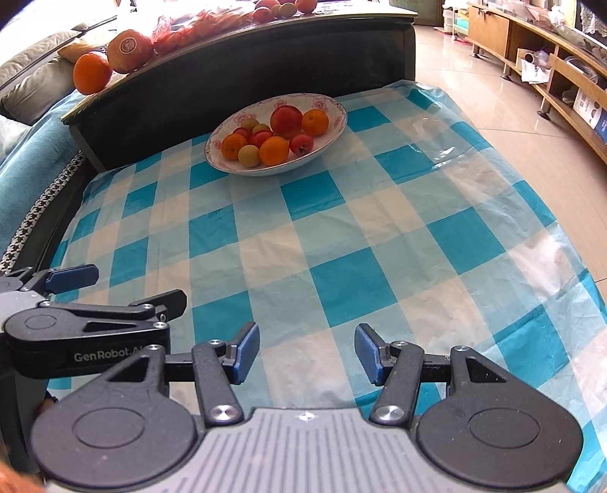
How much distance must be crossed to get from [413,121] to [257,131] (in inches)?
8.06

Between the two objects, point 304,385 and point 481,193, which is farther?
point 481,193

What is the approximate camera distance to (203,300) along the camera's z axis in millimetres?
243

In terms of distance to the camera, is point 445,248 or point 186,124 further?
point 186,124

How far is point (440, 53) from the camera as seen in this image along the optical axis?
124.8cm

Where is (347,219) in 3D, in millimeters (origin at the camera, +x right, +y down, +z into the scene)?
(38, -41, 260)

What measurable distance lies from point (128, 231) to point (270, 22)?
0.349m

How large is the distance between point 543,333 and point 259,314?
233 mm

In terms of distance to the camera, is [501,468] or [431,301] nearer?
[501,468]

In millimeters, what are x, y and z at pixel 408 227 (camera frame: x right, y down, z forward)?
(91, -33, 240)

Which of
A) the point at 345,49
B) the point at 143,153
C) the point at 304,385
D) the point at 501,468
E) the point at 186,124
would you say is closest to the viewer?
the point at 501,468

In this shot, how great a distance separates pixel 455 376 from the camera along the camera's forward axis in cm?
6.9

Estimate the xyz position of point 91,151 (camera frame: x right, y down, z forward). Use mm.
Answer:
(-446, -234, 427)

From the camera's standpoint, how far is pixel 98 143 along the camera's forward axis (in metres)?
0.416

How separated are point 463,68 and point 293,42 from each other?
1401mm

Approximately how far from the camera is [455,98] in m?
0.912

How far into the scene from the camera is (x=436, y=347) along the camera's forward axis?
181 mm

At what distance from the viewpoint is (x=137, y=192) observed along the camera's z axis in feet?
1.175

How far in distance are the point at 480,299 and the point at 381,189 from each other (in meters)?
0.143

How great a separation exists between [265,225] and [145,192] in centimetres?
21.8

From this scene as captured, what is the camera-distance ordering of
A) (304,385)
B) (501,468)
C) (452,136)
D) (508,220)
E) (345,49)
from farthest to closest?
(345,49) → (452,136) → (508,220) → (304,385) → (501,468)

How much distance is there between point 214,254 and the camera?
0.269 metres

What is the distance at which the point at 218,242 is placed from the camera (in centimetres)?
27.6
